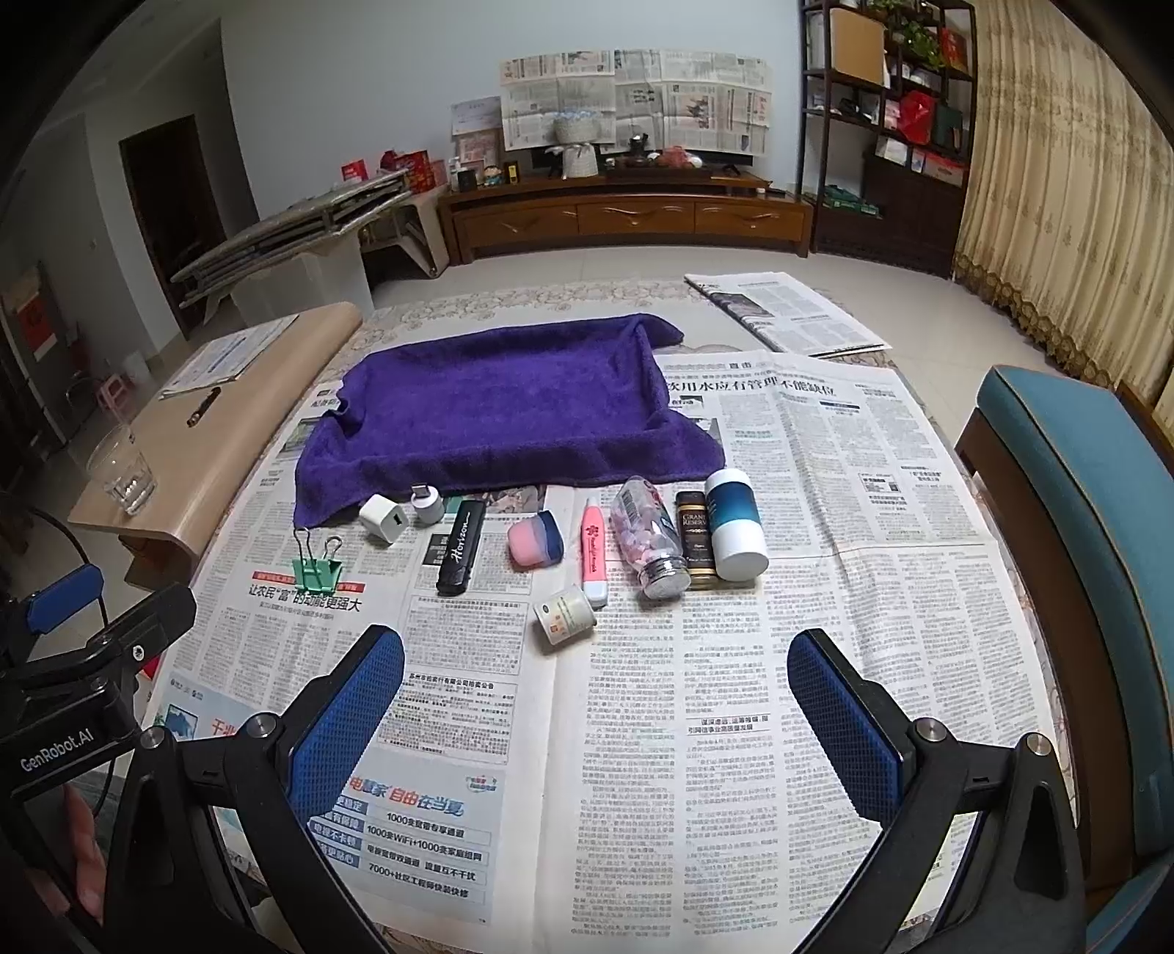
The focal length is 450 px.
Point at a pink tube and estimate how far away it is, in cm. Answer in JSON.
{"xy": [593, 551], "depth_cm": 30.9}
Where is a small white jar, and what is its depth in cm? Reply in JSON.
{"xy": [563, 615], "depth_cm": 26.1}
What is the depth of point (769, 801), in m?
0.198
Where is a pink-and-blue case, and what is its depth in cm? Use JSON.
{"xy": [534, 540], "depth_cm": 30.8}
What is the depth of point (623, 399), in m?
0.428
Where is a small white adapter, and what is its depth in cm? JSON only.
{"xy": [428, 505], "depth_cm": 33.4}
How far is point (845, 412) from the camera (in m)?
0.410
